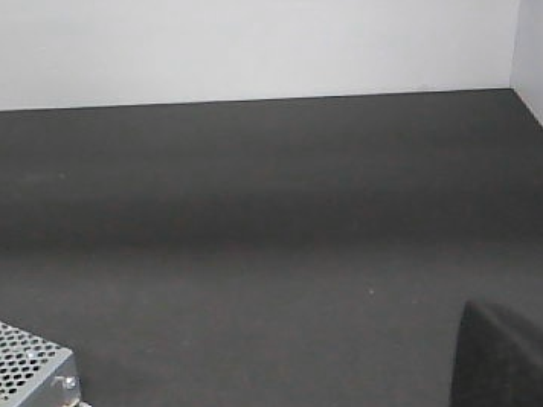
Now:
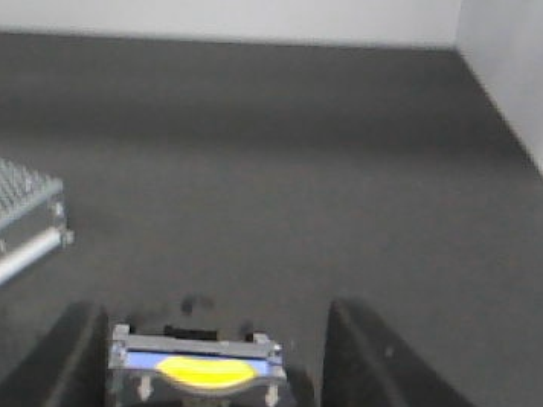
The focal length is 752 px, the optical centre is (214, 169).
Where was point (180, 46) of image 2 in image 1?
[202, 116]
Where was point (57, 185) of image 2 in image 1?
[65, 355]
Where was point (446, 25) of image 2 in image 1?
[498, 64]
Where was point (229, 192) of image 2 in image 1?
[273, 322]
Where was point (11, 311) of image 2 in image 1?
out of view
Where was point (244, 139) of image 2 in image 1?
[284, 239]
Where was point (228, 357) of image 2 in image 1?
out of view
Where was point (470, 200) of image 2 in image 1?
out of view
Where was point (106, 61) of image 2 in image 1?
[120, 145]
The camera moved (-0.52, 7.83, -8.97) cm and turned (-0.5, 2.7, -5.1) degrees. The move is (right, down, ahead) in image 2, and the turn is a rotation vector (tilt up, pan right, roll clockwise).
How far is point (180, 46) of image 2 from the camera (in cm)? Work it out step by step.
Match in image 1: (202, 116)
Lens distortion: small
Without the rotation = (202, 116) rotated by (0.5, -2.7, 5.1) degrees = (172, 107)
Parallax in y = 107 - 46 = 61 px
Pixels from centre = 107 - 169 = -62 px
Depth = (focal length · move down - pixels from centre · move ahead) / parallax = (752 · 7.83 - (-62) · (-8.97)) / 61 = (5888.16 - 556.14) / 61 = 5332.02 / 61 = 87.4 cm
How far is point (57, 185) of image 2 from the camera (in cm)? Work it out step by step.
Match in image 1: (65, 355)
Lens distortion: small
Without the rotation = (65, 355) rotated by (0.5, -2.7, 5.1) degrees = (12, 334)
Parallax in y = 334 - 185 = 149 px
Pixels from centre = 334 - 169 = 165 px
Depth = (focal length · move down - pixels from centre · move ahead) / parallax = (752 · 7.83 - 165 · (-8.97)) / 149 = (5888.16 - (-1480.05)) / 149 = 7368.21 / 149 = 49.5 cm
